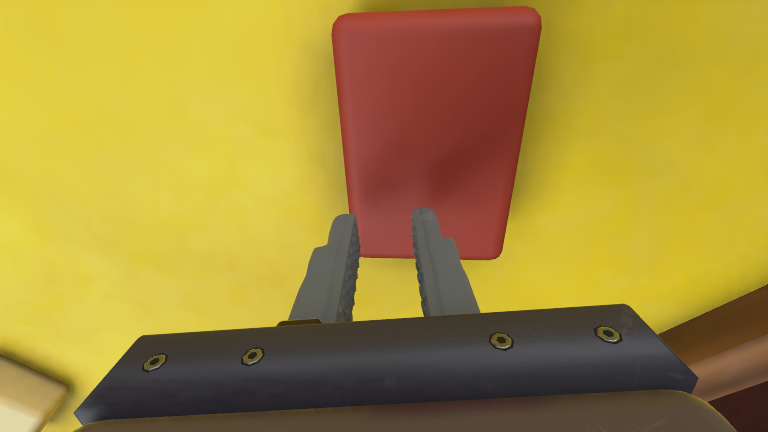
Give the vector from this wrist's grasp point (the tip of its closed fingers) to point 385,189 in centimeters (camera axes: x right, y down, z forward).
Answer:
(0.0, -2.0, 1.5)

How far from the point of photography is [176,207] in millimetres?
244

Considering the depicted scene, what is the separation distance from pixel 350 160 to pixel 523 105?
85 mm

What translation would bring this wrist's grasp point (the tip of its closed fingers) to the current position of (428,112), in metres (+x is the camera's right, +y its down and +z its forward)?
(0.020, -0.054, -0.007)

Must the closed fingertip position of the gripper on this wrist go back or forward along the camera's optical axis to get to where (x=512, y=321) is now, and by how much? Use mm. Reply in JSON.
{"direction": "back", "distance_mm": 92}

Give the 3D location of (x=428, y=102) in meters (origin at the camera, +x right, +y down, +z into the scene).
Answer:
(0.020, -0.052, 0.155)

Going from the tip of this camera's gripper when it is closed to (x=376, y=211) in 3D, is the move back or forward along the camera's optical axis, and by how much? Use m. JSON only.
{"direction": "forward", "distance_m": 0.022}

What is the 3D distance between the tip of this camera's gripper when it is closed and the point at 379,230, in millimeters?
29

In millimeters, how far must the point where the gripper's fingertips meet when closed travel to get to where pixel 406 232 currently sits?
31

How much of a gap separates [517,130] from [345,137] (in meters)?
0.08

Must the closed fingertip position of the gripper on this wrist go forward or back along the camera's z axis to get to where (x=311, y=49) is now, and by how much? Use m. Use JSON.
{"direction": "forward", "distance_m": 0.020}

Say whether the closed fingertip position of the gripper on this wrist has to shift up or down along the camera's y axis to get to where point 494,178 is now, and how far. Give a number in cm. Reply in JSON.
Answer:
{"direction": "up", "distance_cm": 2.5}

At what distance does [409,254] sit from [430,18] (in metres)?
0.12

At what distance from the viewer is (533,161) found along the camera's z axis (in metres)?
0.21

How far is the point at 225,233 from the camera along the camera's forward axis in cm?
25.3

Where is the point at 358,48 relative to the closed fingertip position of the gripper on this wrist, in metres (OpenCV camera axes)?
(-0.012, -0.078, -0.018)

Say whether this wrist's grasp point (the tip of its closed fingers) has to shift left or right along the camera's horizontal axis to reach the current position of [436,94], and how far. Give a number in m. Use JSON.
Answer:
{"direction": "right", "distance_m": 0.023}

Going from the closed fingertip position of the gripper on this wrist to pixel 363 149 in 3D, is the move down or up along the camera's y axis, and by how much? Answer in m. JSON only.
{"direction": "up", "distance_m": 0.039}

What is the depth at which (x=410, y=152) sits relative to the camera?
0.17 m

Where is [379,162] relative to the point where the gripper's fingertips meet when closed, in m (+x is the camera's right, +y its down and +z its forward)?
(-0.003, -0.033, 0.008)
